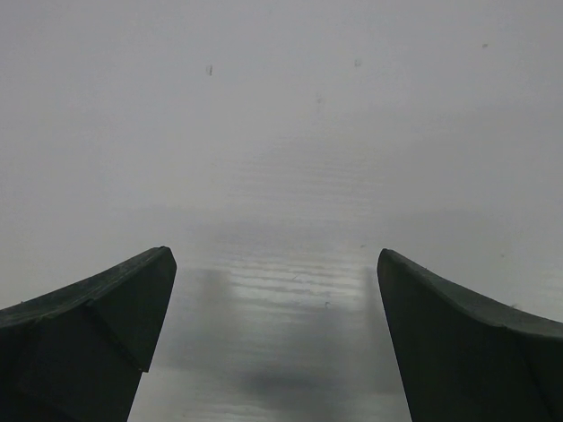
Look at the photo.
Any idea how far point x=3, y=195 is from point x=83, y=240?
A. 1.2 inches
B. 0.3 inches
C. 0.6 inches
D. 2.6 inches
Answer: D
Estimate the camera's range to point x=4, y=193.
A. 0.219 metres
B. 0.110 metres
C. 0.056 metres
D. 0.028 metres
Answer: A
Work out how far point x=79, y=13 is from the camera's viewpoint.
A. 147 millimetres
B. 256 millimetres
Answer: B
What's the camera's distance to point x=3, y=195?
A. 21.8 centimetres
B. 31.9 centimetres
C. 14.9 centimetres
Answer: A
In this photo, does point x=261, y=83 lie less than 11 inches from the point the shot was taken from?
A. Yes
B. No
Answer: A
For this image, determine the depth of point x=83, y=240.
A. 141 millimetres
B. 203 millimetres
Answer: B
